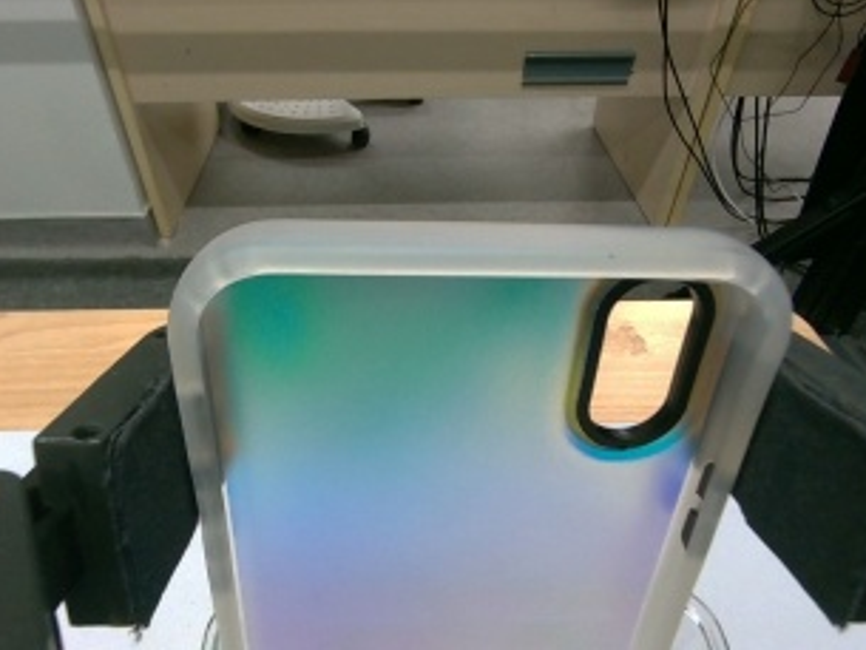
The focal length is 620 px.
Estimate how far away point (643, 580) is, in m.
0.090
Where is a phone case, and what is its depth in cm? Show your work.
Location: (435, 518)
Endpoints: (185, 435), (748, 435)
Span in pixels = 748 - 185 = 563 px
Real span ≈ 7.0 cm
Distance = focal length · real span / span in pixels = 620 · 7.0 / 563 = 7.7 cm
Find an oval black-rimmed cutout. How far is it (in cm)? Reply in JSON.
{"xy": [623, 435], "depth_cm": 8.1}
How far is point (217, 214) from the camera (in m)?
1.532
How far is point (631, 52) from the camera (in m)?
1.184
